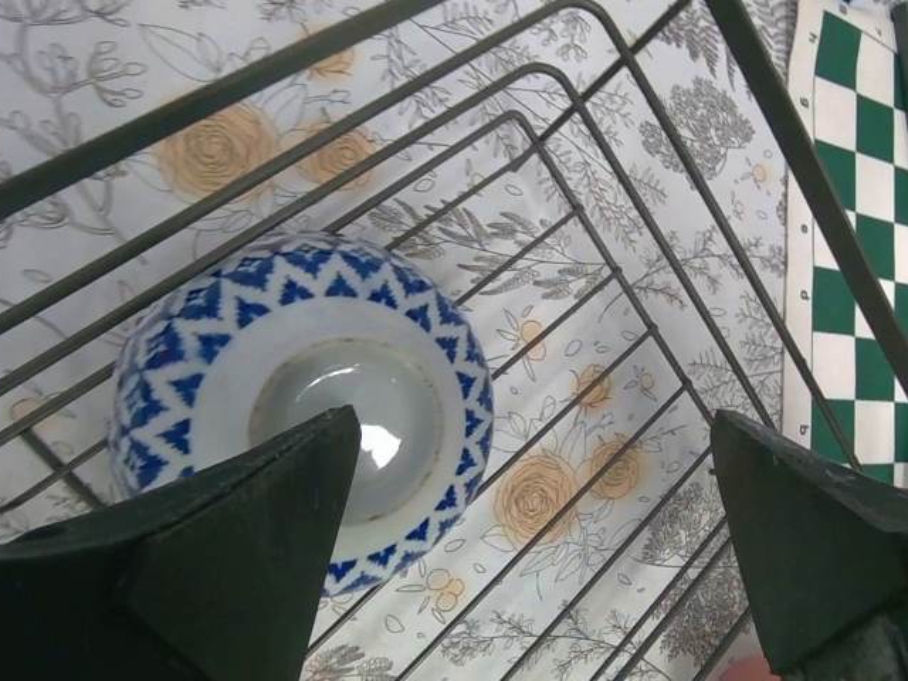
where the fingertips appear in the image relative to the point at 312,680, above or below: Above.
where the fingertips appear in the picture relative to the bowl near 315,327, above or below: Below.
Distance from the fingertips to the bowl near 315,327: 5.8 cm.
